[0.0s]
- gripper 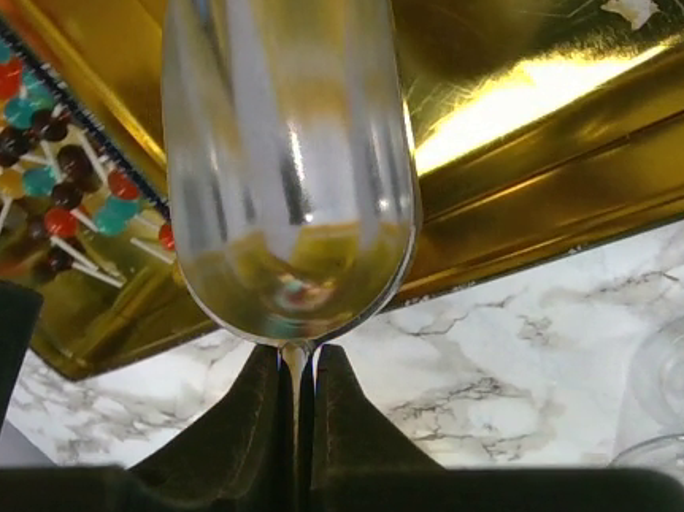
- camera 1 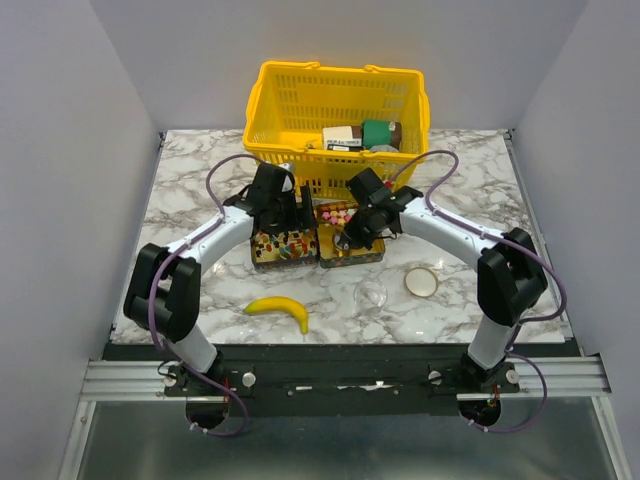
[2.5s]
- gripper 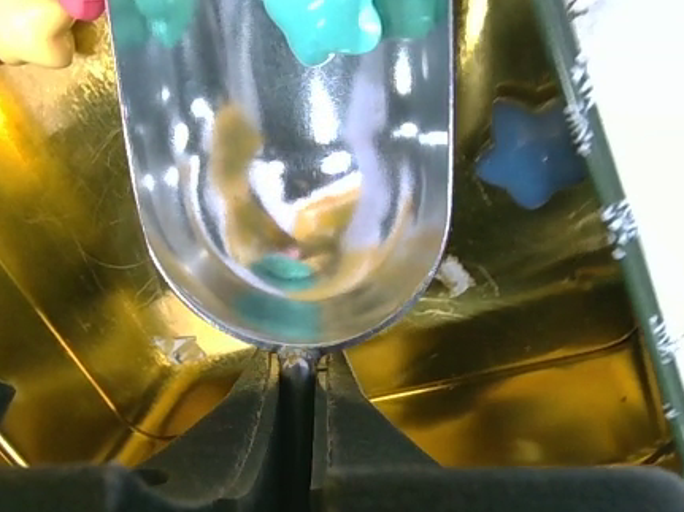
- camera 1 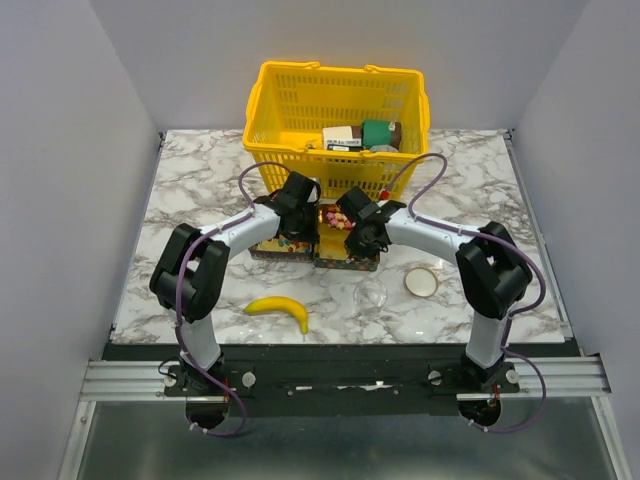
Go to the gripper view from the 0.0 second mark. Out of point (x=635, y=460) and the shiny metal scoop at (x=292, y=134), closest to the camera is the shiny metal scoop at (x=292, y=134).
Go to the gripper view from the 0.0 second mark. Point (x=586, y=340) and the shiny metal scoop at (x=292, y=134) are 152 millimetres apart.
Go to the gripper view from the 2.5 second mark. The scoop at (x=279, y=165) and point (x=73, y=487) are 98 millimetres apart.
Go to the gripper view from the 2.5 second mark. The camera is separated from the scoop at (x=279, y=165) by 126 millimetres.
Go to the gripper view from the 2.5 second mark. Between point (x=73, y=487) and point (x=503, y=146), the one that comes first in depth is point (x=73, y=487).
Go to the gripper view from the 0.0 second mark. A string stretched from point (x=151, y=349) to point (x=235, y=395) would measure 173 millimetres.
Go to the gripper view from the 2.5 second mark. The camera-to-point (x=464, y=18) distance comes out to 125 millimetres.
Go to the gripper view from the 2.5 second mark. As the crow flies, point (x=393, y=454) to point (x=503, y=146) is 75 millimetres.
